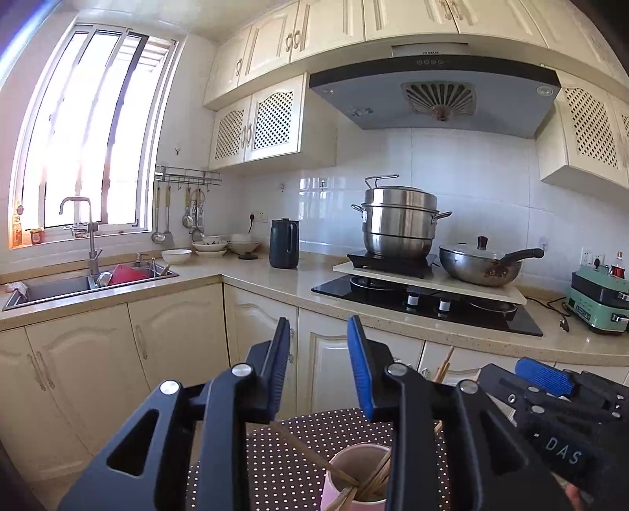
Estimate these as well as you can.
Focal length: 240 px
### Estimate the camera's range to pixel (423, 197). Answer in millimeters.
741

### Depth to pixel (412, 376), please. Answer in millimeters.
74

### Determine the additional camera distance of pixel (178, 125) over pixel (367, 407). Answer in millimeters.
1061

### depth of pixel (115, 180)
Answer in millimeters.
959

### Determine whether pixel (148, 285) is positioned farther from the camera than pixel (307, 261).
No.

